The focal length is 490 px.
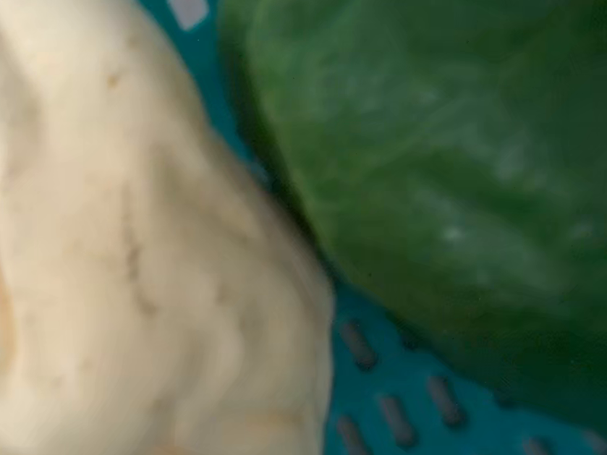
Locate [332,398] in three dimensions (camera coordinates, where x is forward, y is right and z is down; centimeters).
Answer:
(10.0, 0.5, 3.2)

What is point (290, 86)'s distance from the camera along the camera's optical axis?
56mm

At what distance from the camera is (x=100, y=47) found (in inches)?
2.12

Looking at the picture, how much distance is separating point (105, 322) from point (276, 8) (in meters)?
0.04

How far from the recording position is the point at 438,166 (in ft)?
0.17

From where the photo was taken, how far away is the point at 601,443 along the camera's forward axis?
9.7 centimetres

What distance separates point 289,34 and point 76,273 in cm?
3.2

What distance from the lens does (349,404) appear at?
0.10 meters

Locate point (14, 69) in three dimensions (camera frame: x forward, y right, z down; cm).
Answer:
(5.1, -3.3, -1.8)

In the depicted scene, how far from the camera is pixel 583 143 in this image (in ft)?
0.16

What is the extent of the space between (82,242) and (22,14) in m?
0.03

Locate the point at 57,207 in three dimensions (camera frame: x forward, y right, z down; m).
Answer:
(0.048, -0.026, -0.002)

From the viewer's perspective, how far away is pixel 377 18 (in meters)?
0.05

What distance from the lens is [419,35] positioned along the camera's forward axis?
0.167 ft

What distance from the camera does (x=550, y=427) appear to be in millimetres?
98
